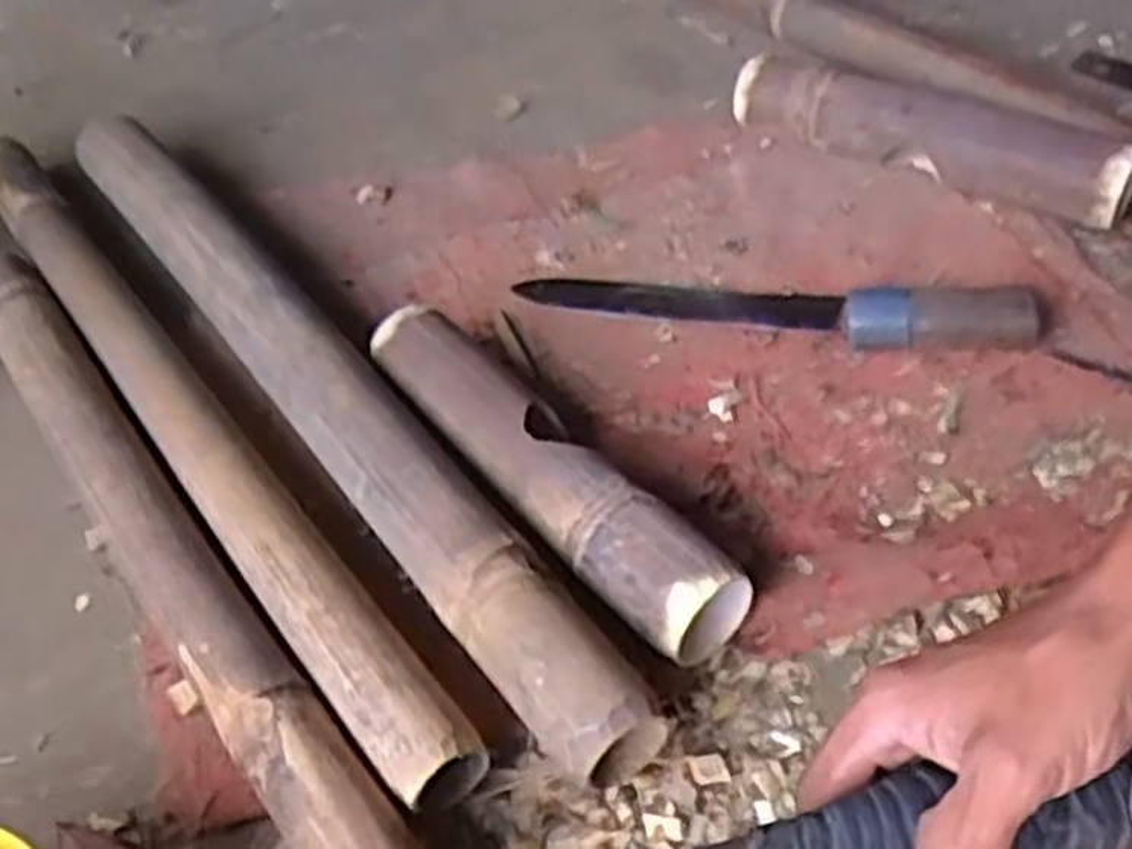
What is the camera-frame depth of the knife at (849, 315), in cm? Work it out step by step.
Opposite edges: (511, 292), (1039, 305)
Real span across the line of sight ≈ 33.2 cm
Apparent span = √((1039 - 511)² + (305 - 292)²) = 528 px
Focal length ≈ 1190 px
Depth = focal length · real span / apparent span = 1190 · 33.2 / 528 = 74.8 cm
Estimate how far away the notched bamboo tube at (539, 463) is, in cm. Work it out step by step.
Opposite edges: (381, 322), (729, 637)
Real span across the line of sight ≈ 25.6 cm
Apparent span = √((729 - 381)² + (637 - 322)²) = 469 px
Depth = focal length · real span / apparent span = 1190 · 25.6 / 469 = 65.0 cm
